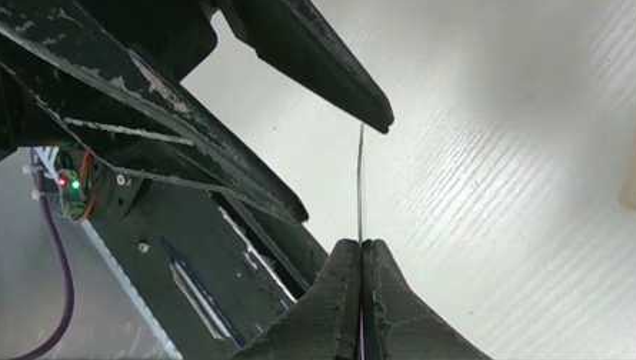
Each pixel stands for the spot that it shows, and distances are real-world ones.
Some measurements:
What's the straight distance from point (532, 39) over to point (27, 230)? Tell me briefly. Answer: Straight-line distance, point (532, 39) to point (27, 230): 488 mm.
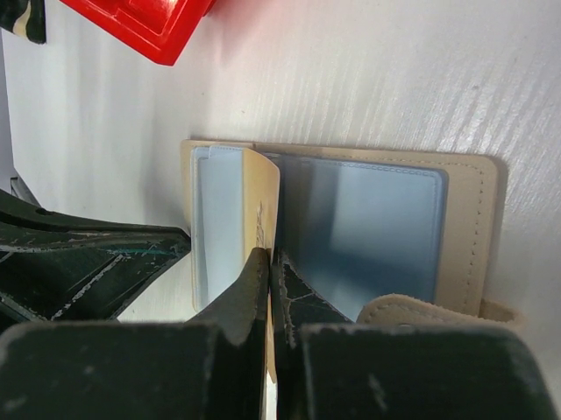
What's the straight distance from point (104, 157) over to point (106, 189)? Tell me briefly. Answer: Straight-line distance, point (104, 157) to point (106, 189): 27 mm.
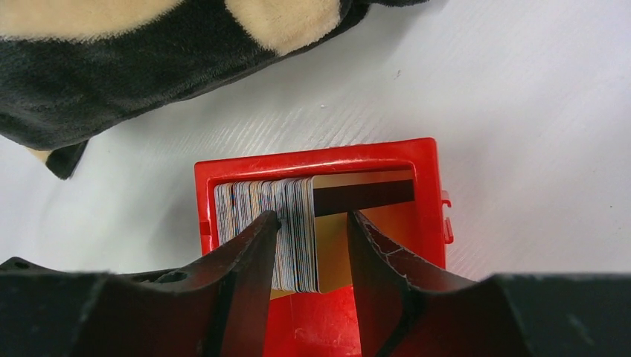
What's the straight distance from point (134, 151) over to point (281, 291)? Tell me briefly. Answer: Straight-line distance, point (134, 151) to point (281, 291): 210 mm.
